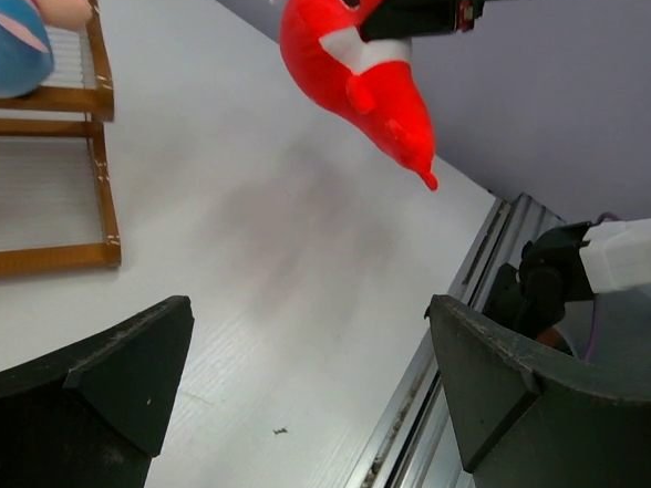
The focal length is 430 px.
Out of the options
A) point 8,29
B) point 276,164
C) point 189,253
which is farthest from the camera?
point 276,164

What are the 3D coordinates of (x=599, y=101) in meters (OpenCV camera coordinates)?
(0.399, -0.208, 0.628)

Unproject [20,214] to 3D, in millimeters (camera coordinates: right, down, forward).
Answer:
(-285, -28, 403)

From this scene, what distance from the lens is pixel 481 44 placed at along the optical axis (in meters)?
0.666

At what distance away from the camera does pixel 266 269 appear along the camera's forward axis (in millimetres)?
466

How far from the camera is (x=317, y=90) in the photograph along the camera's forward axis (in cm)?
38.6

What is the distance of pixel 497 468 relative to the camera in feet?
0.302

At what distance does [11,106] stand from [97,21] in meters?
0.099

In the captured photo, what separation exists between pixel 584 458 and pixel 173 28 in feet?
2.547

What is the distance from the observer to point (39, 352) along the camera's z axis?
34.0 cm

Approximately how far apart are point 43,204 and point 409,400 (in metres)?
0.409

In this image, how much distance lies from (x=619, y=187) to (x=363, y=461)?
23.24 inches

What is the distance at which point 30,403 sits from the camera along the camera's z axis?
6.9cm

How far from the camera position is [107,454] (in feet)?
0.304

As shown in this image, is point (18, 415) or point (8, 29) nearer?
point (18, 415)

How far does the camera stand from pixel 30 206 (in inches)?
16.21

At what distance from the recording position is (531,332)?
0.497 m

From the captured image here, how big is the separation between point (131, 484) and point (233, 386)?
0.284 meters

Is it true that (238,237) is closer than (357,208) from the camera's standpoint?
Yes

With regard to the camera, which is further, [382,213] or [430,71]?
[430,71]

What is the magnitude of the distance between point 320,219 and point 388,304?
0.135 m

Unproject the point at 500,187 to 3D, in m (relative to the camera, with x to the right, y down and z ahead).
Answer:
(0.311, -0.100, 0.768)

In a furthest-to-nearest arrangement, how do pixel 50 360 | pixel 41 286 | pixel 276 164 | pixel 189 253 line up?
pixel 276 164 → pixel 189 253 → pixel 41 286 → pixel 50 360
